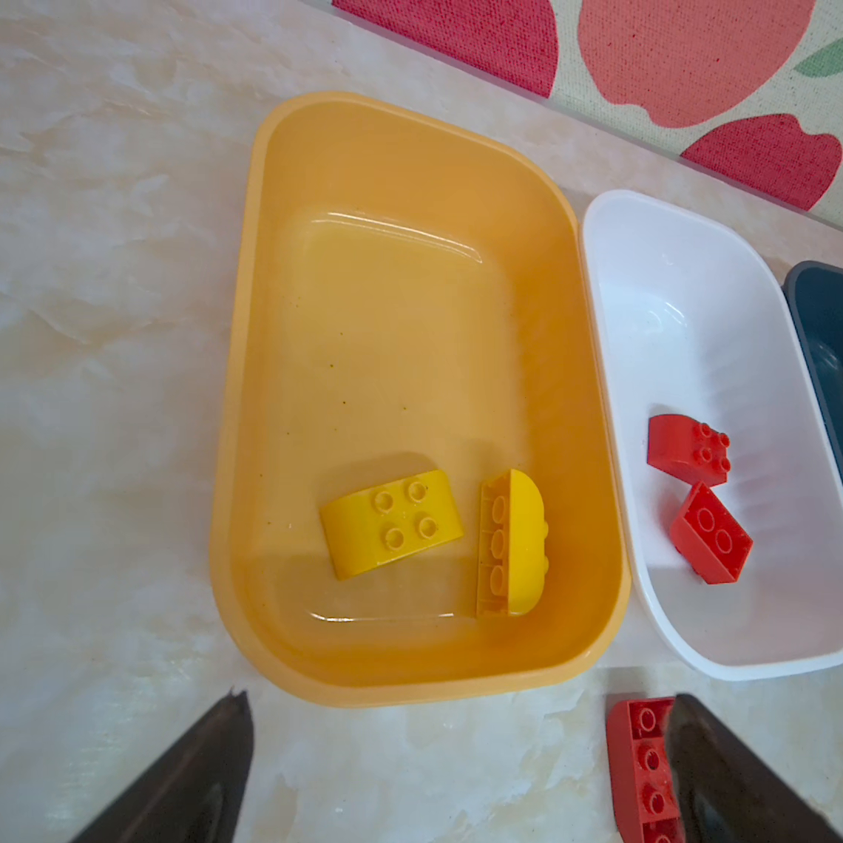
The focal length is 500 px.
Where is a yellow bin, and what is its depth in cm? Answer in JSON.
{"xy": [412, 359], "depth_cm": 27.4}
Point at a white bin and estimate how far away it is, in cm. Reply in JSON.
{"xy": [698, 343], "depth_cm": 36.5}
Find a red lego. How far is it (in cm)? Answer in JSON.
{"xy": [713, 540], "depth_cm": 28.8}
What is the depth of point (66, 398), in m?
0.209
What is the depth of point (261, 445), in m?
0.226
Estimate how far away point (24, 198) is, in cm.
22.7
